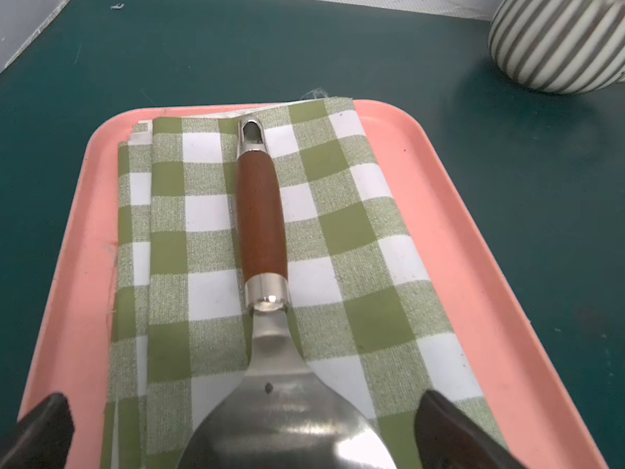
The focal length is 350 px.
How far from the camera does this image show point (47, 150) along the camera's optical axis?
0.674 feet

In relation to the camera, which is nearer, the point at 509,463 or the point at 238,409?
the point at 509,463

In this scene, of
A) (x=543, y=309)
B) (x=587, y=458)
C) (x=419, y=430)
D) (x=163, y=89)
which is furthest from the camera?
(x=163, y=89)

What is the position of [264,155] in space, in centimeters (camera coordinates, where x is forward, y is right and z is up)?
(19.3, -2.8, 4.2)

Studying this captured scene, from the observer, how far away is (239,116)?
232mm

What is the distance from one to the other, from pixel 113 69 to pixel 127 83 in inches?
0.97

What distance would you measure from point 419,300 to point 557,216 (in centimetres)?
12.7

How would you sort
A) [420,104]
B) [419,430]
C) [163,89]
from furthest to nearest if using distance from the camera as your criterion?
[420,104] → [163,89] → [419,430]

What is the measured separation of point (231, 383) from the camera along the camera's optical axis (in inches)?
5.65

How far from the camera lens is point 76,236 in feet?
0.549

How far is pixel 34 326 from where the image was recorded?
0.147m

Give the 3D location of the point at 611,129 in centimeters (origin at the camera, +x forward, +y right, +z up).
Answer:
(30.3, 21.3, 7.3)

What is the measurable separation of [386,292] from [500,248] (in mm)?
88

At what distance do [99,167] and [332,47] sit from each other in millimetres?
226

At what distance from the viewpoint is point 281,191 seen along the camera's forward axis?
0.674 ft

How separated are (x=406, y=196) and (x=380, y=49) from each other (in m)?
0.166

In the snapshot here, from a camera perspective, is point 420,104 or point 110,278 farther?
point 420,104

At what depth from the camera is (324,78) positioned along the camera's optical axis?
293 mm

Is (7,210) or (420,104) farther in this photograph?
(420,104)

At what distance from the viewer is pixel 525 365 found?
0.182 m

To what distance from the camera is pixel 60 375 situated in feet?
0.451

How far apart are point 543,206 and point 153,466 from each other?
0.251 metres

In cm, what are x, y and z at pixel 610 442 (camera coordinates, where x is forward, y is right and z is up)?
(17.5, 11.9, -7.9)
